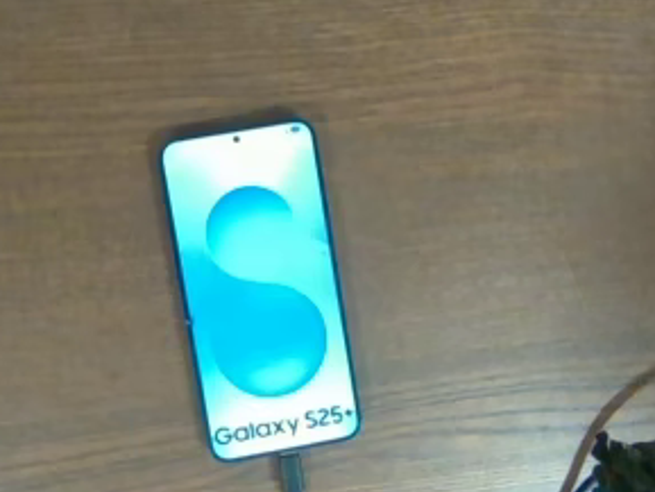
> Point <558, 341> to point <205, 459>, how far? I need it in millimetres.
191
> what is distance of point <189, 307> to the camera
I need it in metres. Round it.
0.35
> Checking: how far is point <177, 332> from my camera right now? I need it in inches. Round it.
14
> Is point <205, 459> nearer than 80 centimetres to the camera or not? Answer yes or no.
yes
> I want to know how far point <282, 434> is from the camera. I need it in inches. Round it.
14
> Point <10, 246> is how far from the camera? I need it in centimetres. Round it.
34
